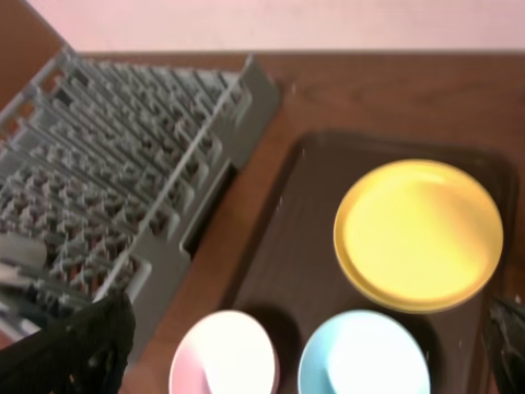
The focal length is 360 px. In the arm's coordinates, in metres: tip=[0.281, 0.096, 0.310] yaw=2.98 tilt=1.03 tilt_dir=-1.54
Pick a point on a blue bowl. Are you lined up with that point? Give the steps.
Blue bowl: at (362, 359)
Where the gripper would land if it went straight down: below the picture
Error right in the picture ~ -0.036 m
Error up in the picture ~ 0.034 m
Picture right, in the arm's axes = (cos(yaw), sin(yaw)) = (cos(2.98), sin(2.98)) = (-0.987, 0.161)
Picture up, in the arm's axes = (-sin(yaw), cos(yaw)) = (-0.161, -0.987)
Move = error right * picture right + error up * picture up = -0.036 * (-0.987, 0.161) + 0.034 * (-0.161, -0.987) = (0.030, -0.039) m
New position = tip + move = (0.281, 0.096) + (0.030, -0.039) = (0.311, 0.057) m
Length of the move = sqrt(0.030**2 + (-0.039)**2) = 0.049 m
Lined up (within 0.02 m)? 0.049 >= 0.02, so no
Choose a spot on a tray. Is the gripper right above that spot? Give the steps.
Tray: at (291, 288)
Where the gripper would land if it went straight down: below the picture
Error right in the picture ~ -0.115 m
Error up in the picture ~ 0.116 m
Picture right, in the arm's axes = (cos(yaw), sin(yaw)) = (cos(2.98), sin(2.98)) = (-0.987, 0.161)
Picture up, in the arm's axes = (-sin(yaw), cos(yaw)) = (-0.161, -0.987)
Move = error right * picture right + error up * picture up = -0.115 * (-0.987, 0.161) + 0.116 * (-0.161, -0.987) = (0.095, -0.133) m
New position = tip + move = (0.281, 0.096) + (0.095, -0.133) = (0.376, -0.037) m
Length of the move = sqrt(0.095**2 + (-0.133)**2) = 0.163 m
Lined up (within 0.02 m)? 0.163 >= 0.02, so no
